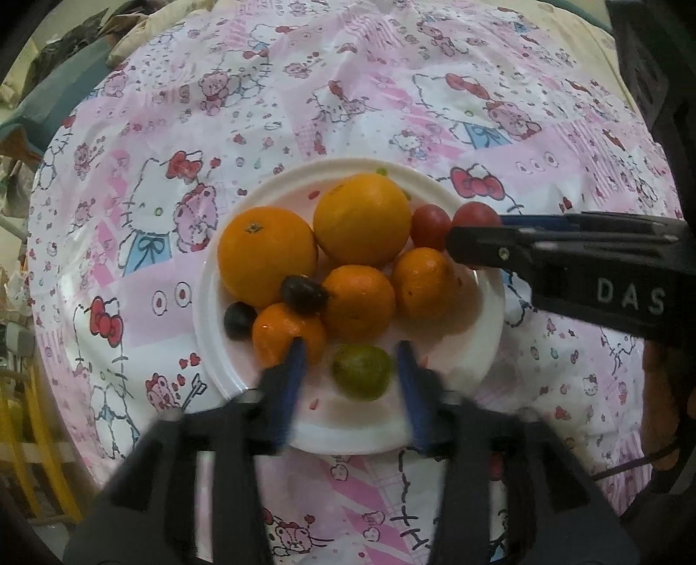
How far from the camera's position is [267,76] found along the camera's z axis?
249 millimetres

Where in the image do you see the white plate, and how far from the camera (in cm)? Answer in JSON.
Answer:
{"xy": [474, 365], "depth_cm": 13.5}

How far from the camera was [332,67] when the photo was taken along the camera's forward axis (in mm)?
230

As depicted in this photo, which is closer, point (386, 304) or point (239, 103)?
point (386, 304)

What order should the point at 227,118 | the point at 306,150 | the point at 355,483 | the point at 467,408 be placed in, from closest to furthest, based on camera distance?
the point at 467,408 → the point at 355,483 → the point at 306,150 → the point at 227,118

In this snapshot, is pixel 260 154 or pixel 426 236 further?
pixel 260 154

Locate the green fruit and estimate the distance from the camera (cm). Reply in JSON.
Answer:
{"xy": [361, 372], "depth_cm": 13.4}

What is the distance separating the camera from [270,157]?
0.202 m

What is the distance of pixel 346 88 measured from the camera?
9.06 inches

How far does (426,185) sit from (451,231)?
0.226 feet

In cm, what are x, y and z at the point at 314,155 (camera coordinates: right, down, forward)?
(-2.9, -10.2, 20.4)

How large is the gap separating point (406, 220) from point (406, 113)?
15.0 centimetres

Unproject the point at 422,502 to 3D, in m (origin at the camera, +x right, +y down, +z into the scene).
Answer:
(0.047, 0.146, 0.124)

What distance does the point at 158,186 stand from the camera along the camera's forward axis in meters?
0.197

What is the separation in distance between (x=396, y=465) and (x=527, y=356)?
11.1cm

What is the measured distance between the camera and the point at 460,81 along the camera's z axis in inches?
9.20

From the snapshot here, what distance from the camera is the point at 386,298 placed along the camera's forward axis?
0.470 feet

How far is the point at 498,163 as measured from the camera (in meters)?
0.194

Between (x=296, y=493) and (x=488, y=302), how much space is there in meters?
0.170
